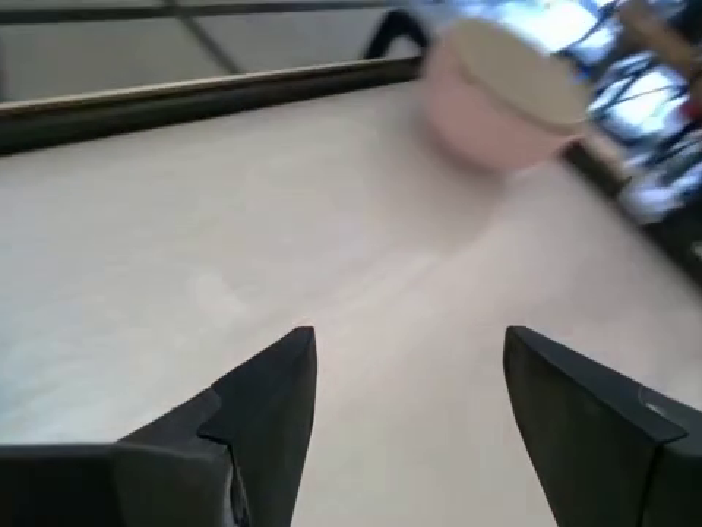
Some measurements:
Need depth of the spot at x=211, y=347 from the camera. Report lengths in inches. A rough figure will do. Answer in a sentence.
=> The spot at x=211, y=347 sits 11 inches from the camera.
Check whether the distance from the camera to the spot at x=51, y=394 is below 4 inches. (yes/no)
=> No
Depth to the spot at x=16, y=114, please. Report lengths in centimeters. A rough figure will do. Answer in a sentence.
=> From the lens, the spot at x=16, y=114 is about 30 centimeters away.
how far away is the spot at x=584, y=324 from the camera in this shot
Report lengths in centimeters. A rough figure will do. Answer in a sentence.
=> The range from the camera to the spot at x=584, y=324 is 43 centimeters.
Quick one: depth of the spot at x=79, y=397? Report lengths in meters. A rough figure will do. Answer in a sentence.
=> The camera is separated from the spot at x=79, y=397 by 0.25 meters.
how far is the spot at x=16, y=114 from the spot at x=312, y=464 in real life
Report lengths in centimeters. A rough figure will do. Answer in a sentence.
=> Measured point to point, the spot at x=312, y=464 and the spot at x=16, y=114 are 28 centimeters apart.
